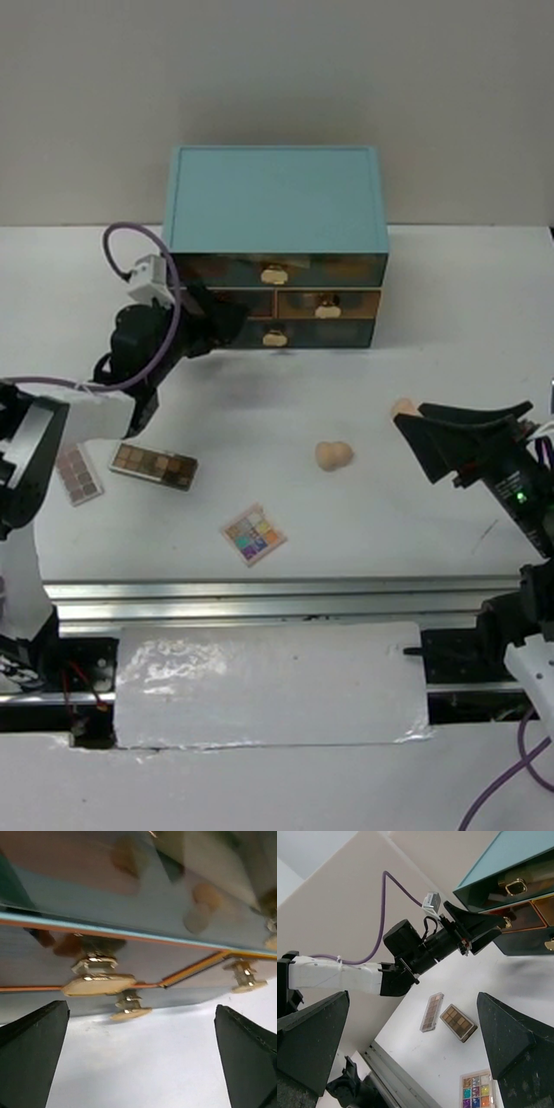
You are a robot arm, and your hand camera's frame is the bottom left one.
the gold knob at (97,984) camera depth:
14.9 cm
the gold knob at (97,984) left or right of hand:
left
